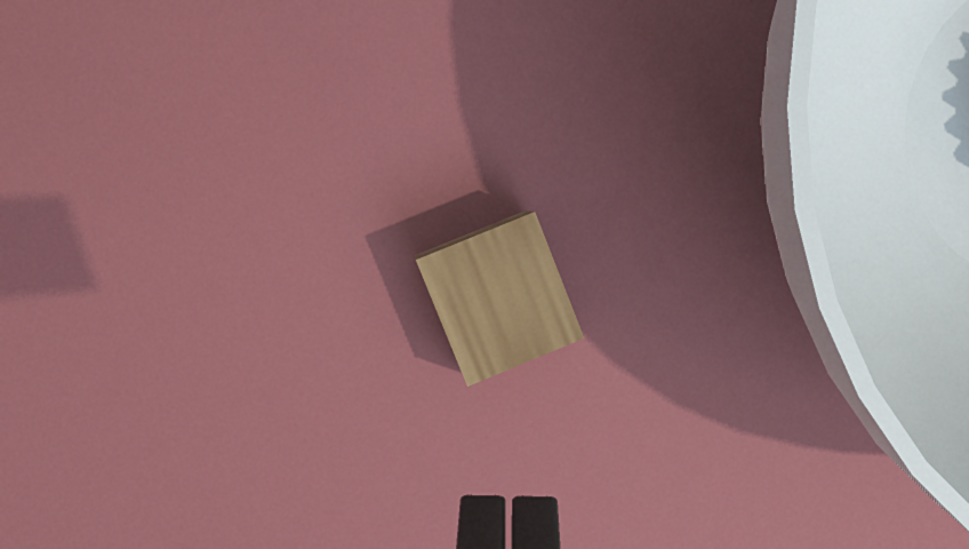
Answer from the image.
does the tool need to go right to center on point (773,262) Yes
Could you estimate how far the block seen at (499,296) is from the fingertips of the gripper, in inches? 3.4 in
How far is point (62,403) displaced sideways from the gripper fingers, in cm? 9.3 cm left
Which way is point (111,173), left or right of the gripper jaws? Left
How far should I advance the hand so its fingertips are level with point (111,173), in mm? 98 mm
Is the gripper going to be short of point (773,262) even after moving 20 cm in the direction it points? No
